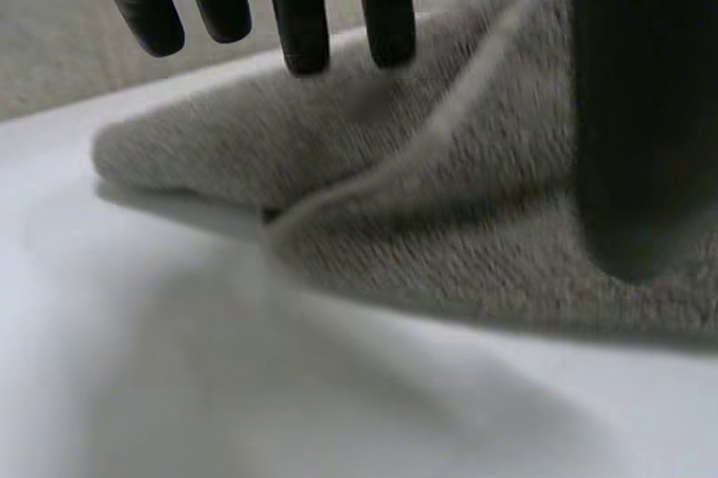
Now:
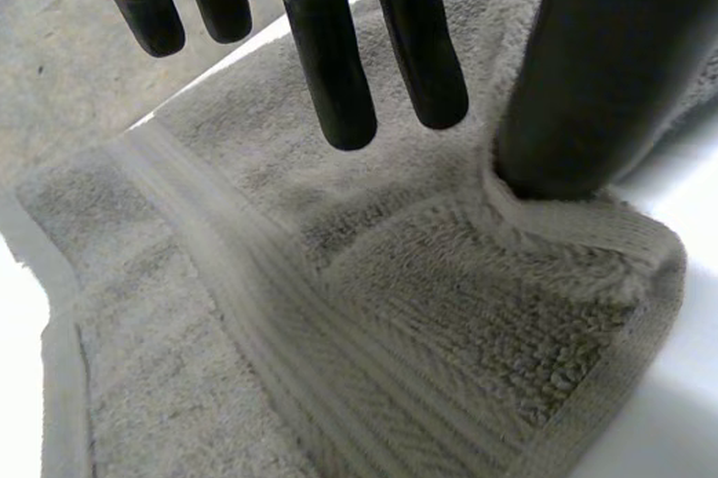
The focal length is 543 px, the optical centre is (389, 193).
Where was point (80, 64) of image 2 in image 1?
out of view
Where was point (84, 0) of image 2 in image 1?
out of view
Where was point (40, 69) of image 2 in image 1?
out of view
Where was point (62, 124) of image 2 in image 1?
out of view
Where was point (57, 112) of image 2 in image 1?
out of view
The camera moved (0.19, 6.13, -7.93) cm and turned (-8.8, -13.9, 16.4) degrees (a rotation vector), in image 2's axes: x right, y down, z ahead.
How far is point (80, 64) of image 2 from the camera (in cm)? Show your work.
Match in image 1: out of view, so can't triangulate
Depth: about 58.3 cm
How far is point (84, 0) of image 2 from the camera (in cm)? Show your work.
Match in image 1: out of view, so can't triangulate
Depth: about 57.2 cm
